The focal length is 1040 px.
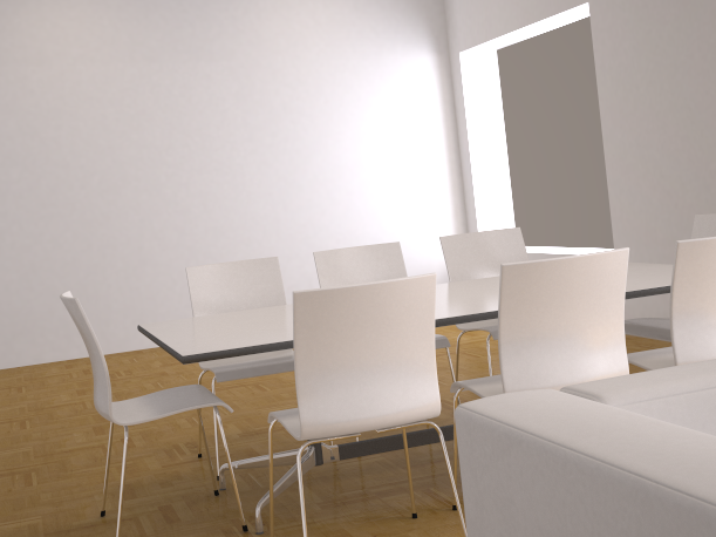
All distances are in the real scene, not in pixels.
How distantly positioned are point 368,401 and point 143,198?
6428 millimetres

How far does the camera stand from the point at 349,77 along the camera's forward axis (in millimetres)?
9934

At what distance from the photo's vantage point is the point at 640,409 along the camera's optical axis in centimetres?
164

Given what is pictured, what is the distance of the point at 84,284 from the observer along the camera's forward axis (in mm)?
9189

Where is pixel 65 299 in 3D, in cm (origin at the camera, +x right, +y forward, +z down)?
(-108, 379, 11)

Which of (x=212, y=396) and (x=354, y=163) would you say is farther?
(x=354, y=163)

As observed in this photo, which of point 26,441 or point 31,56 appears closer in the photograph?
point 26,441

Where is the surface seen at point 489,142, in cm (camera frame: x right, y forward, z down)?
(128, 1018, -123)

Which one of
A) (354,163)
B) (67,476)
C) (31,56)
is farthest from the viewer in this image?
(354,163)

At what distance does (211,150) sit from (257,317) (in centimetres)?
533

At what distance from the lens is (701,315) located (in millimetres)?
3703

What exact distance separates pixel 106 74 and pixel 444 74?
3311 mm

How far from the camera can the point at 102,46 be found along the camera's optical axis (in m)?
9.15

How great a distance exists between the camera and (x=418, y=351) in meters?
3.36

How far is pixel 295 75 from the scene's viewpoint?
9751 mm

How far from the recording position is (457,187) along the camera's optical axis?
1034cm

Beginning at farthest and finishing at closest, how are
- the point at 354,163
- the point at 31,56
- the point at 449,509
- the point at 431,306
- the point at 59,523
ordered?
1. the point at 354,163
2. the point at 31,56
3. the point at 59,523
4. the point at 449,509
5. the point at 431,306

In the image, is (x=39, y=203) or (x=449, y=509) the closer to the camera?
(x=449, y=509)

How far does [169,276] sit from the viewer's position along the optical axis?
9.43 m

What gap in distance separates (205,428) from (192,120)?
14.3 feet

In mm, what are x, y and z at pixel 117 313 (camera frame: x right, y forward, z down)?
(-2163, 9290, 406)

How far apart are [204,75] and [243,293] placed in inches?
188

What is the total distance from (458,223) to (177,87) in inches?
121
